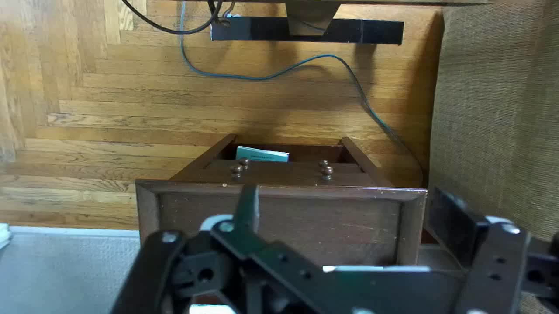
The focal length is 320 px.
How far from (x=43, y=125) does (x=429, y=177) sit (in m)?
1.52

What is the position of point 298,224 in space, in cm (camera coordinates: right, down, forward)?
(3.0, 12.4, 59.8)

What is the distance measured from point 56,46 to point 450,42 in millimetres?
1397

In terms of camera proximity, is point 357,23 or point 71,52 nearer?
point 357,23

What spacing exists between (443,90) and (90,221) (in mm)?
1486

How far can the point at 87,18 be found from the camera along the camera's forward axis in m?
1.18

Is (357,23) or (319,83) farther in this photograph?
(319,83)

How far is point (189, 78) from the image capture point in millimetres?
1206

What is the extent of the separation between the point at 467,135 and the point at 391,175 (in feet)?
1.23

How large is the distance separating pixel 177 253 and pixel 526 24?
0.85 meters

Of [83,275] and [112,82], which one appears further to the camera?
[83,275]

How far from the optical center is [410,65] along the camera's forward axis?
113.9 centimetres

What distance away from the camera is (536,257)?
110 millimetres

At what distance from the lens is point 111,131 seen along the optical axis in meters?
1.28

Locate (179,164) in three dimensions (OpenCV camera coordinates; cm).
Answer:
(-41.5, 2.4, 129.0)

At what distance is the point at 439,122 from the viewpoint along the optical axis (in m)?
1.06

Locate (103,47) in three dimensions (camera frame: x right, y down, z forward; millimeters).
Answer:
(-670, -417, 1204)

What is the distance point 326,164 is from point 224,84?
676 millimetres

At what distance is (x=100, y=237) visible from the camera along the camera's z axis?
140.2cm

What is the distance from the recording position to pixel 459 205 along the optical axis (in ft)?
0.44

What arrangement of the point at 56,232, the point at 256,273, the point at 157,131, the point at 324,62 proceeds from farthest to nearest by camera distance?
the point at 56,232, the point at 157,131, the point at 324,62, the point at 256,273

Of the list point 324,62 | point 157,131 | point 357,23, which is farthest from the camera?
point 157,131

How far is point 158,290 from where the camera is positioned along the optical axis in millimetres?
85
